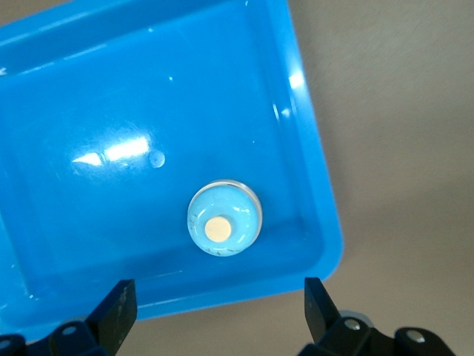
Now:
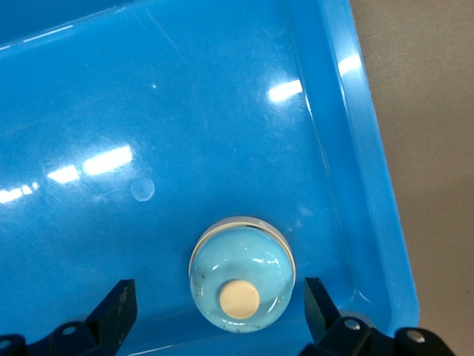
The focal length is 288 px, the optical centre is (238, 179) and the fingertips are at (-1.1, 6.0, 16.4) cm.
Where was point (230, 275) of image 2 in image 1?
[213, 214]
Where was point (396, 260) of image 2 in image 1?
[327, 209]
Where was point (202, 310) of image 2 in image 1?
[194, 238]
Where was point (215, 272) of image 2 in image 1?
[203, 213]
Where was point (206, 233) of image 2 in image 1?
[200, 190]
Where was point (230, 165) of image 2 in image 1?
[219, 142]
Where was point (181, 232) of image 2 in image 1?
[183, 190]
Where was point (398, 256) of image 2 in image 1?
[329, 207]
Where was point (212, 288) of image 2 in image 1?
[200, 222]
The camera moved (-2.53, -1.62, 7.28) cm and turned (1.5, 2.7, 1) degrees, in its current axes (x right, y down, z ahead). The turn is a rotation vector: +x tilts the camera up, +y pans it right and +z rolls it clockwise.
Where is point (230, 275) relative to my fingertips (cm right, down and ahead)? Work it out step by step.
Match in image 1: (213, 214)
Lens distortion: small
Without the rotation = (213, 214) rotated by (-1.5, -2.7, -1) degrees = (200, 222)
Disparity in y = 222 - 275 = -53 px
Pixels from centre = 222 - 179 = 43 px
Depth = (focal length × move down - pixels from centre × move ahead) / disparity = (288 × (-1.62) - 43 × 7.28) / (-53) = (-466.56 - 313.04) / (-53) = -779.6 / (-53) = 14.7 cm
Right of the camera = (x - centre x) × depth / focal length = (230 - 238) × 14.7 / 288 = -0.4 cm
Down from the camera = (y - centre y) × depth / focal length = (275 - 179) × 14.7 / 288 = 4.9 cm
Offset = (right, down, depth) - fingertips = (-0.4, 4.9, 14.7) - (-1.1, 6.0, 16.4) = (0.7, -1.1, -1.7) cm
Would the fingertips close on that exact spot? maybe
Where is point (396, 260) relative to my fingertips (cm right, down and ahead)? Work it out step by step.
Match in image 1: (327, 209)
Lens distortion: small
Without the rotation = (327, 209) rotated by (-1.5, -2.7, -1) degrees = (313, 215)
Disparity in x = 313 - 396 = -83 px
Pixels from centre = 313 - 238 = 75 px
Depth = (focal length × move right - pixels from centre × move ahead) / disparity = (288 × (-2.53) - 75 × 7.28) / (-83) = (-728.64 - 546) / (-83) = -1274.64 / (-83) = 15.4 cm
Right of the camera ≈ 8.6 cm
Down from the camera ≈ 4.4 cm
Offset = (right, down, depth) - fingertips = (8.6, 4.4, 15.4) - (-1.1, 6.0, 16.4) = (9.7, -1.6, -1.0) cm
Would the fingertips close on that exact spot? no
